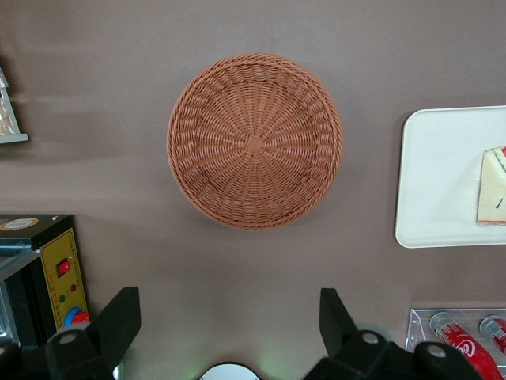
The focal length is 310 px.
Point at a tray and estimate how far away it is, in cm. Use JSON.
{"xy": [439, 173], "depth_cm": 57.1}
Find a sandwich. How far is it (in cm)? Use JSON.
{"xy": [491, 188], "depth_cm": 57.4}
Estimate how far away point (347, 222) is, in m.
0.602
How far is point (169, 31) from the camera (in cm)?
51.6
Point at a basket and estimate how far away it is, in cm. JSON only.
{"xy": [254, 142], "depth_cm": 54.9}
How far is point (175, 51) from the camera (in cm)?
52.4
